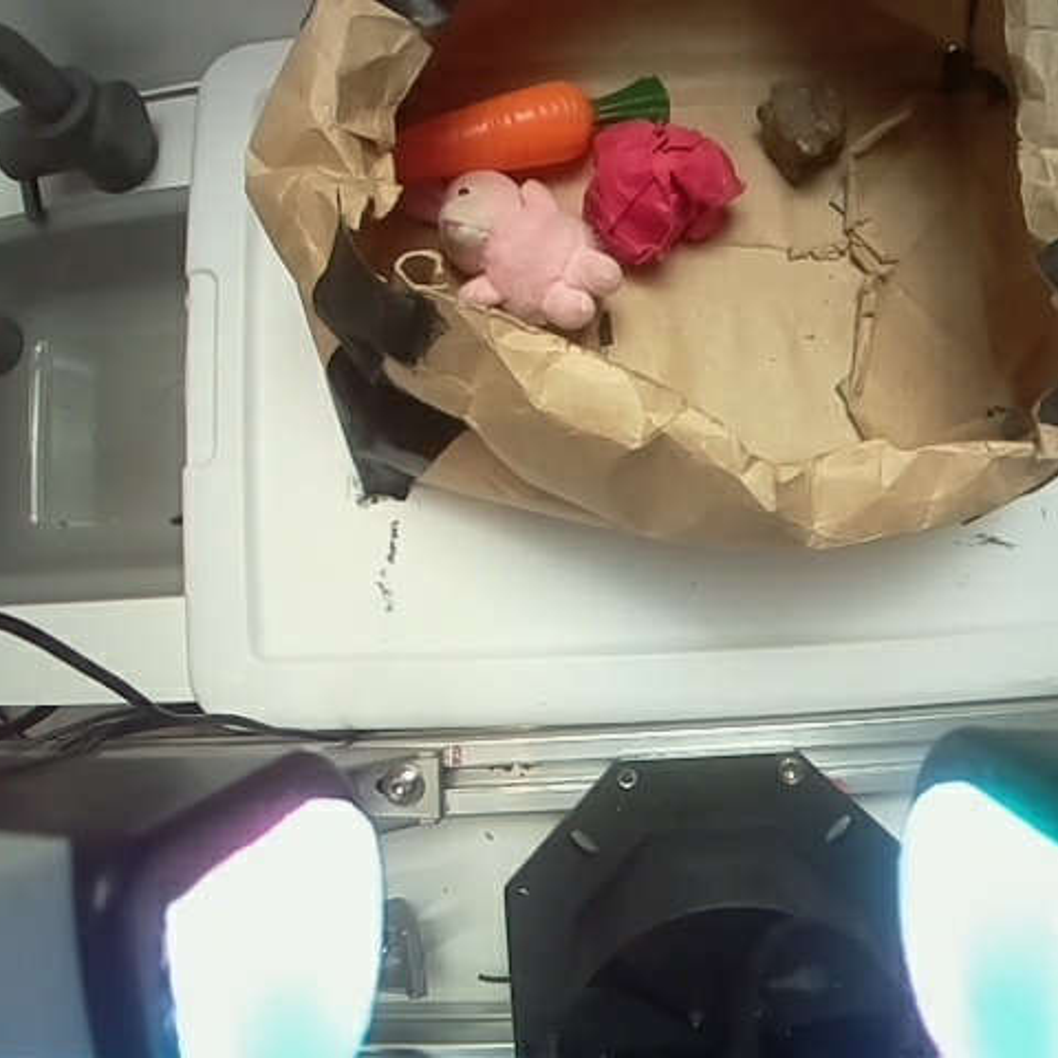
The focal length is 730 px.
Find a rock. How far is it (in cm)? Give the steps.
Location: (801, 122)
Endpoints: (774, 85), (830, 164)
Size in pixels = sqrt((830 - 774)^2 + (164 - 85)^2) = 97 px
True size: about 3.8 cm
Depth = focal length * true size / size in pixels = 730 * 3.8 / 97 = 28.6 cm
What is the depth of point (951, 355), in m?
0.291
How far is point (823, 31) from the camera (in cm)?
29.1
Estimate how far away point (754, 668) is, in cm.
27.5
